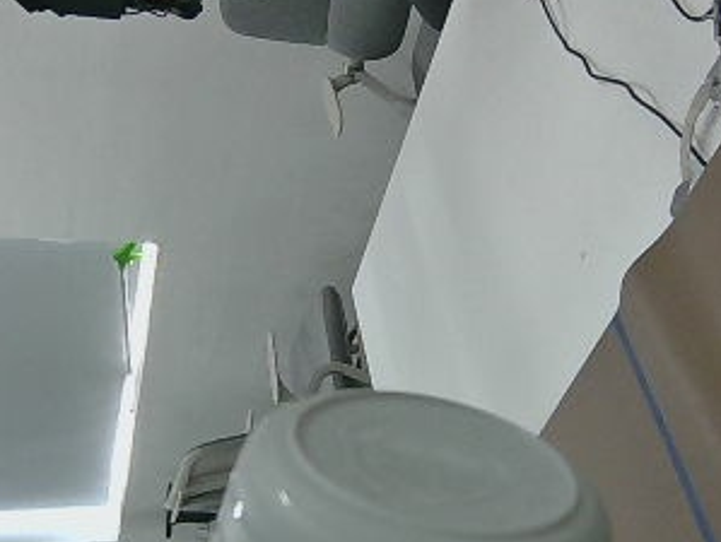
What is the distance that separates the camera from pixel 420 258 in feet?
5.066

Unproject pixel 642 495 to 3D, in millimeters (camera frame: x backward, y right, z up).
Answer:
(-795, 201, -160)

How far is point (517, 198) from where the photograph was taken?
1.246 metres

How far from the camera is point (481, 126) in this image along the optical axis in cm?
134.7

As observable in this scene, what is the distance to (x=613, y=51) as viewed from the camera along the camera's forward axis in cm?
104.6

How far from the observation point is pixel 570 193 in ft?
3.696

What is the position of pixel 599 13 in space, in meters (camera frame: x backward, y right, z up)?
(-1.077, 0.232, 0.251)

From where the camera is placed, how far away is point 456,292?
1.415 meters

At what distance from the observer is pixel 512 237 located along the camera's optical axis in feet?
4.128

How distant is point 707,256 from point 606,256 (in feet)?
1.093

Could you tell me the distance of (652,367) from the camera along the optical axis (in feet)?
2.572

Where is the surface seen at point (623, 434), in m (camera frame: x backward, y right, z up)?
(-0.822, 0.194, -0.121)

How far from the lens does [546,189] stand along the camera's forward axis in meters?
1.180
